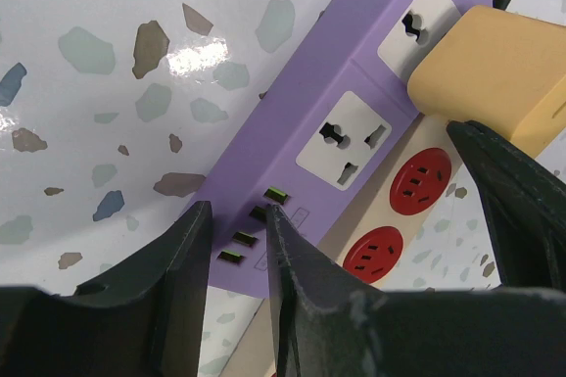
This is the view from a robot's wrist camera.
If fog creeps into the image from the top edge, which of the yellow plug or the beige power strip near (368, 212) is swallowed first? the yellow plug
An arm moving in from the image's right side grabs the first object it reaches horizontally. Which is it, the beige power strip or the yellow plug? the yellow plug
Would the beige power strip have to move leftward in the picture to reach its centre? yes
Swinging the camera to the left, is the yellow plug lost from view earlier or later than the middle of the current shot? earlier
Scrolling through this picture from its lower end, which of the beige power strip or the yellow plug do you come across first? the beige power strip
